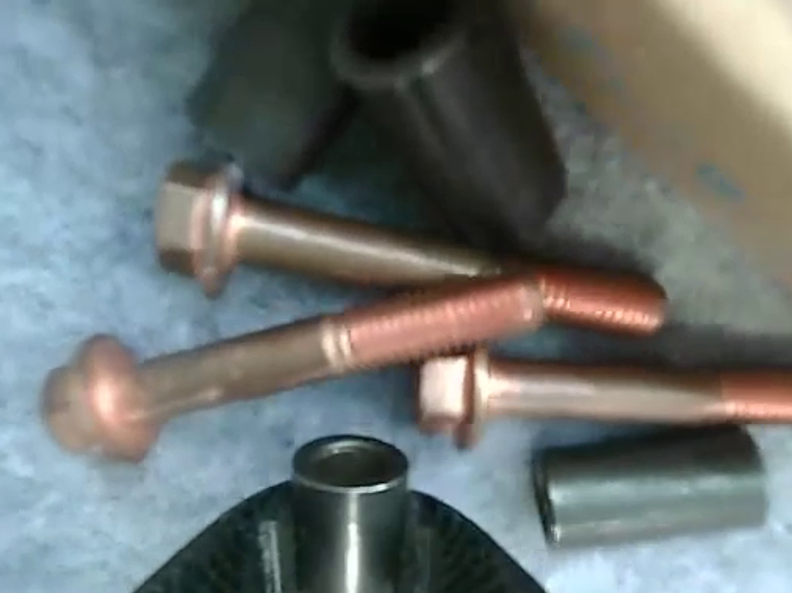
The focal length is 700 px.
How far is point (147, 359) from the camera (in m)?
0.11
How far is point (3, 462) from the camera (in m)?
0.13
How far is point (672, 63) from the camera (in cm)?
6.5
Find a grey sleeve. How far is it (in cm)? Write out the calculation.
Pixel: (651, 484)
Edges: (642, 433), (656, 538)
Apparent span = sqrt((656 - 642)^2 + (538 - 433)^2) = 106 px
Real span ≈ 1.8 cm
Distance from the camera = focal length * real span / apparent span = 700 * 1.8 / 106 = 11.9 cm
